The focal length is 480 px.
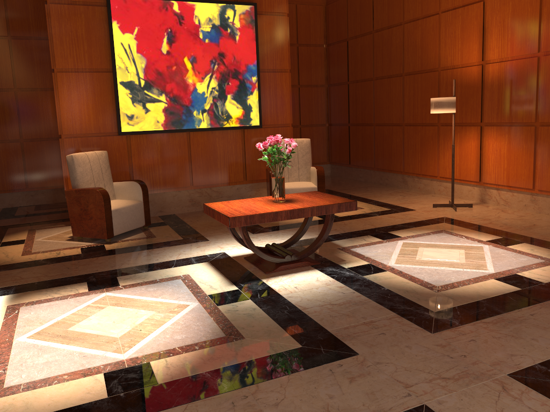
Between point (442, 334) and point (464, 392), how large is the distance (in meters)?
0.59

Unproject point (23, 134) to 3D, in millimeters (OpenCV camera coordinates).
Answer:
(-4038, -837, 7638)

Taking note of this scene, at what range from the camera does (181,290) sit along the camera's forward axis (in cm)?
363

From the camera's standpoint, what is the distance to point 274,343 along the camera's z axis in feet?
8.92

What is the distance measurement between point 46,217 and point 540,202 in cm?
652

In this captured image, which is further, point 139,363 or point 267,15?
point 267,15

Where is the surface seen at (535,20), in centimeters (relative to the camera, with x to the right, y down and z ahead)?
(301, -193, 550)

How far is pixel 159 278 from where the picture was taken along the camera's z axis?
3924 millimetres

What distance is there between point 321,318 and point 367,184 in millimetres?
5857

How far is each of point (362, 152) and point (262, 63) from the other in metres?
2.98

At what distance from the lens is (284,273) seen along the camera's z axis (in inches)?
155

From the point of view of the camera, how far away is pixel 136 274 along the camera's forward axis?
406 cm

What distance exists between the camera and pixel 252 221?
372 centimetres

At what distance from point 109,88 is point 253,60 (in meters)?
2.00

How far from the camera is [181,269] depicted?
414cm

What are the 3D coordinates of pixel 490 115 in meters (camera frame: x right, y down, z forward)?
(2.81, -0.93, 6.20)

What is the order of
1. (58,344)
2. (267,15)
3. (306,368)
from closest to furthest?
(306,368), (58,344), (267,15)

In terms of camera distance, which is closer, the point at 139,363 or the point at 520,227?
the point at 139,363

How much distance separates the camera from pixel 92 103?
5.98 meters

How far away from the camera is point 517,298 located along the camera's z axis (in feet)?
10.6

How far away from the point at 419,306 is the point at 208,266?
6.15 feet

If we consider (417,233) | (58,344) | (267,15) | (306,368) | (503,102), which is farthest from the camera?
(267,15)

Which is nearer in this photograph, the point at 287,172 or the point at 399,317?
the point at 399,317
